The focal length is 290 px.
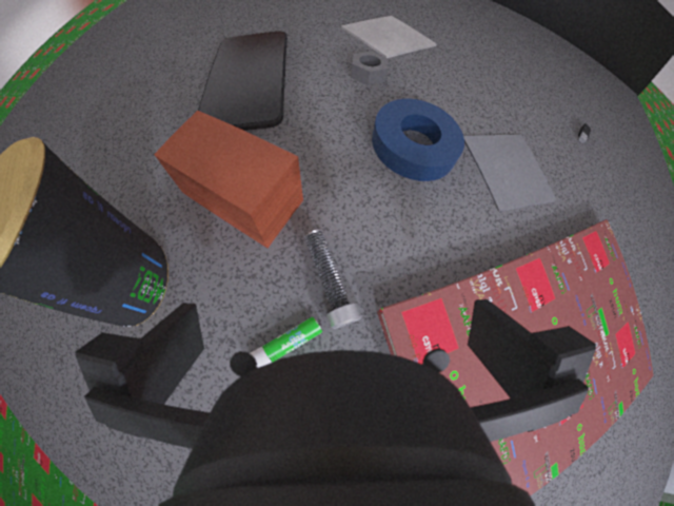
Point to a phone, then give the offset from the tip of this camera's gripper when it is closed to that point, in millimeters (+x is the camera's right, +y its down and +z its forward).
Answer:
[248, 81], offset (-80, -183, 116)

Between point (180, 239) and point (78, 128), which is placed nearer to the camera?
point (180, 239)

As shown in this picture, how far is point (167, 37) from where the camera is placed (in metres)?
0.28

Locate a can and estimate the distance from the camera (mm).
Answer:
(73, 244), 85 mm

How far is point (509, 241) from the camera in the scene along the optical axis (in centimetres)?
19.2

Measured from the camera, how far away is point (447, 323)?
15.6 cm

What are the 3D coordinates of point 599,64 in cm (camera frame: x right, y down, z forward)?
(55.9, -40.0, 34.9)

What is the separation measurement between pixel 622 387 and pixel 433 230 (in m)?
0.22

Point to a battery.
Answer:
(286, 342)

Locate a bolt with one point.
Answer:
(331,281)

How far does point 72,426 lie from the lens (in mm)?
129

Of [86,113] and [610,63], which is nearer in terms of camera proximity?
[86,113]

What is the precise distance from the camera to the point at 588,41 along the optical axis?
0.33 meters

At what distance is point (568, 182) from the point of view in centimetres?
21.8

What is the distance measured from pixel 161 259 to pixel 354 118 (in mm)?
180

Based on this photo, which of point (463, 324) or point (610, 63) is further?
point (610, 63)

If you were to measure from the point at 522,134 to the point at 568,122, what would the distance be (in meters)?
0.10

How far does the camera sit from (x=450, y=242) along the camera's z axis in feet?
0.62

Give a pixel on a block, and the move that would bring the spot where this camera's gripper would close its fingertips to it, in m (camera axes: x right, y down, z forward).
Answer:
(234,175), offset (-0.054, -0.070, 0.036)

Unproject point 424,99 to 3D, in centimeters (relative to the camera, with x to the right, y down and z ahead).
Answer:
(8.1, -14.1, 23.6)

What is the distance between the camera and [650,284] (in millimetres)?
187

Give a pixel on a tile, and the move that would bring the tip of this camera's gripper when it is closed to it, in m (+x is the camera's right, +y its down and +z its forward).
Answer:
[510, 171], offset (0.147, -0.098, 0.103)

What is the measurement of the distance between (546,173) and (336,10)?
325 millimetres
